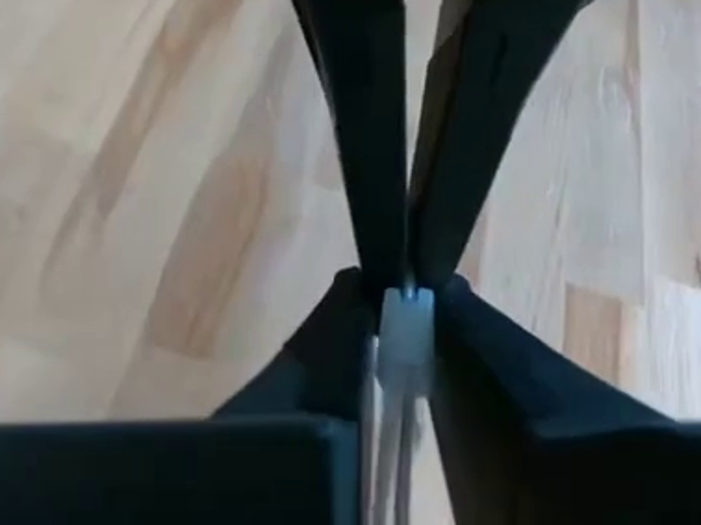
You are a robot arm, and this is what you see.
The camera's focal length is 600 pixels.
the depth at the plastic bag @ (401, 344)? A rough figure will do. 9 centimetres
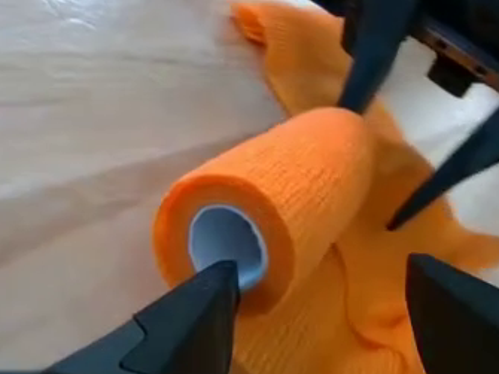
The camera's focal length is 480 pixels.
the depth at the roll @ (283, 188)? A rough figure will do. 12 centimetres
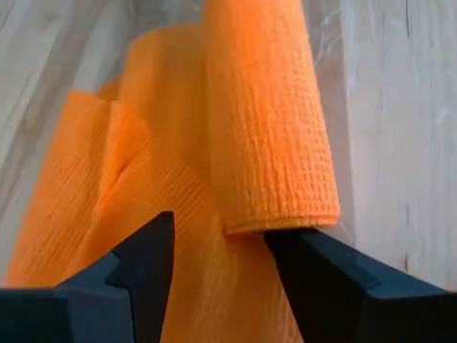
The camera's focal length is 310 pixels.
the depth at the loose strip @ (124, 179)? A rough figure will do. 14 centimetres
